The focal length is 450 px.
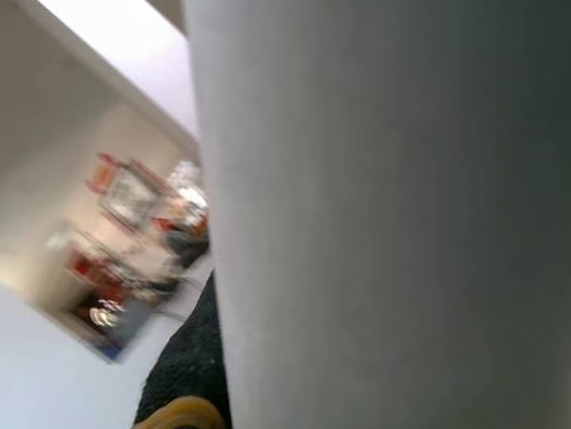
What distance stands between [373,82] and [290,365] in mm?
40

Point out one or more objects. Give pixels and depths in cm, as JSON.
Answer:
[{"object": "white leg", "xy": [416, 215], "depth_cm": 4.9}]

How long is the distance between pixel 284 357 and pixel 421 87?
40 mm

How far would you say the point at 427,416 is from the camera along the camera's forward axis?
0.190ft

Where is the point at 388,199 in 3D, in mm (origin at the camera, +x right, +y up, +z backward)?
(12, 2, -49)

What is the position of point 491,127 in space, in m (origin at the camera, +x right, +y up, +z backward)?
(0.021, 0.009, -0.045)

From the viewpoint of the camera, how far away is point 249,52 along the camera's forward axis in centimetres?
5.2

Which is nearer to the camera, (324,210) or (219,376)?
(324,210)

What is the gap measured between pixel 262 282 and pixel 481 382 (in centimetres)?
3.1

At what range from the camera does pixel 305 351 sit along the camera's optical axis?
0.199 ft

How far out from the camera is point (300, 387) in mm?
63

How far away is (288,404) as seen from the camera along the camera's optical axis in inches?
2.57

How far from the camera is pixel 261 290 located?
61mm

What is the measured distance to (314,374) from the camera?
61 millimetres

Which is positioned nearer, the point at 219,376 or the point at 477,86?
the point at 477,86

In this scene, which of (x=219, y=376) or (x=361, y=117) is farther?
(x=219, y=376)

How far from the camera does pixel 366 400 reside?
0.060 metres
